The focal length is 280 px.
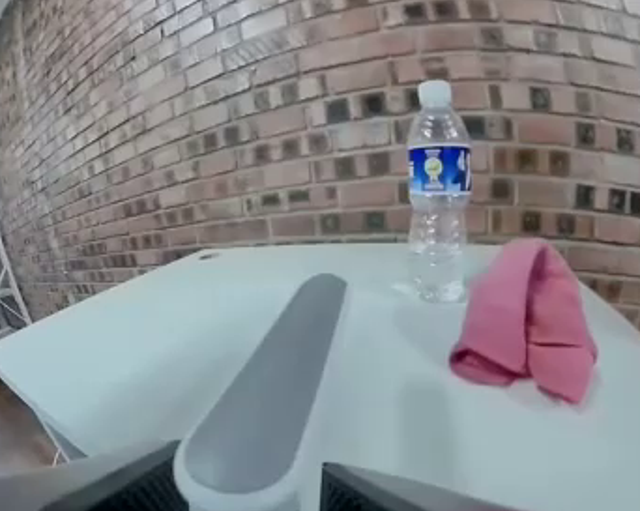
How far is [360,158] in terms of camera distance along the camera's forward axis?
593 millimetres

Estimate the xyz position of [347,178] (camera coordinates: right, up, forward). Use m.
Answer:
(0.059, 0.161, 0.611)

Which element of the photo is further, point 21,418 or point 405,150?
point 21,418

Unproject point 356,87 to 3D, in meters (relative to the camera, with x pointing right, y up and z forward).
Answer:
(0.083, 0.339, 0.559)

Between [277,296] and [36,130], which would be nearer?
[277,296]

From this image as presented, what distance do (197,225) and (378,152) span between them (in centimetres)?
49.6

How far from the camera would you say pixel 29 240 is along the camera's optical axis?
107.6cm

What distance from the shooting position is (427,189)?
277mm

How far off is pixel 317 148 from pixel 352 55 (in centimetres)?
20.5

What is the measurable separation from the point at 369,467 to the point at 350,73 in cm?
64.1

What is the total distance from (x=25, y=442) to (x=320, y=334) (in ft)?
5.596

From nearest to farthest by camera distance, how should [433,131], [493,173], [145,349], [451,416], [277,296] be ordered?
[451,416], [145,349], [433,131], [277,296], [493,173]

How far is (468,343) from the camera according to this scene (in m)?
0.181

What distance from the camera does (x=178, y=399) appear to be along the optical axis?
0.166 metres

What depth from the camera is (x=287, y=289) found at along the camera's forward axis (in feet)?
1.251

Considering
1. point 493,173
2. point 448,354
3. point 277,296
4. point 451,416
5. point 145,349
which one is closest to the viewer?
point 451,416

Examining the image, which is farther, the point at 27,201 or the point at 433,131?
the point at 27,201

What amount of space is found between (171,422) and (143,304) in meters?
0.275

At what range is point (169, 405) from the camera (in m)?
0.160

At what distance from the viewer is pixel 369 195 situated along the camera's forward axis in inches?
23.87

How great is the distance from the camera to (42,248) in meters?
1.043

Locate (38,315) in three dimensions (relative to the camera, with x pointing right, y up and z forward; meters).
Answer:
(-1.886, -0.329, 1.288)

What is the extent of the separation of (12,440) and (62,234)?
1114mm
